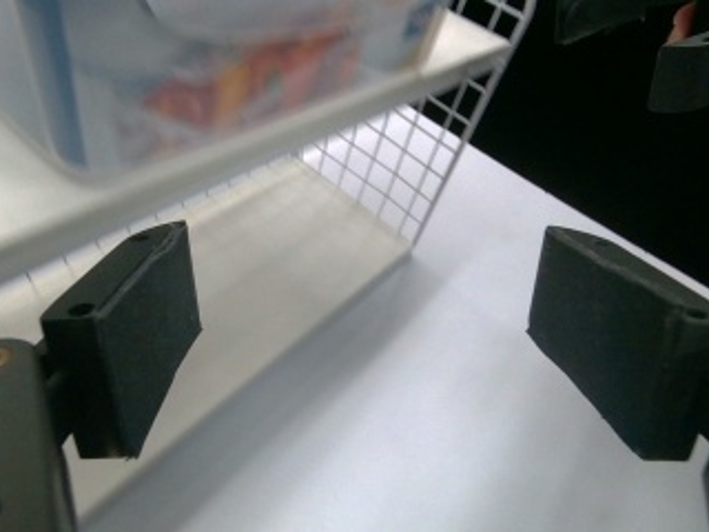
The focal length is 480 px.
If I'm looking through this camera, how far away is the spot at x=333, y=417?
I'd say 32 centimeters.
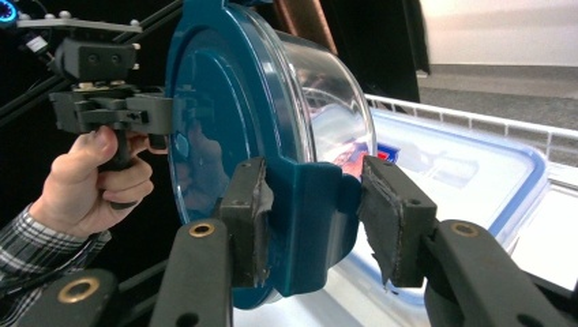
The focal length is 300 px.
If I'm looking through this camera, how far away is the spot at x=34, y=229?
I'd say 27 centimeters.
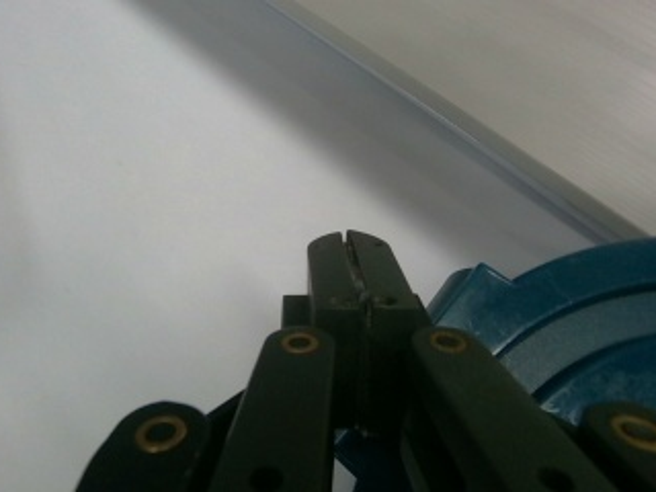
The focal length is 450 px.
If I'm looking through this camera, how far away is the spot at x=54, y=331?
I'd say 16 centimeters.
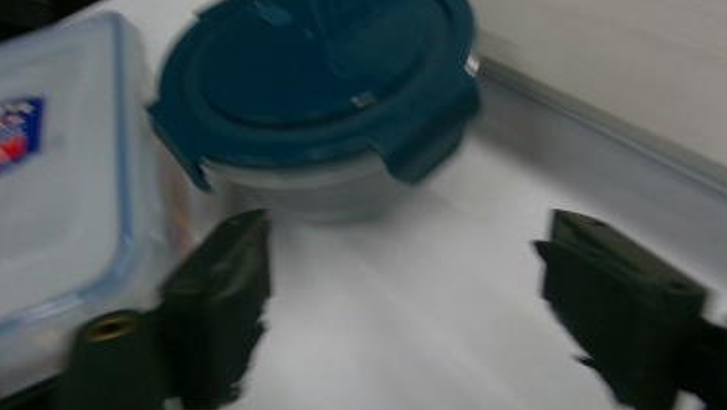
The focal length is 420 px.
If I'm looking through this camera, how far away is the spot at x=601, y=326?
I'd say 8 centimeters.
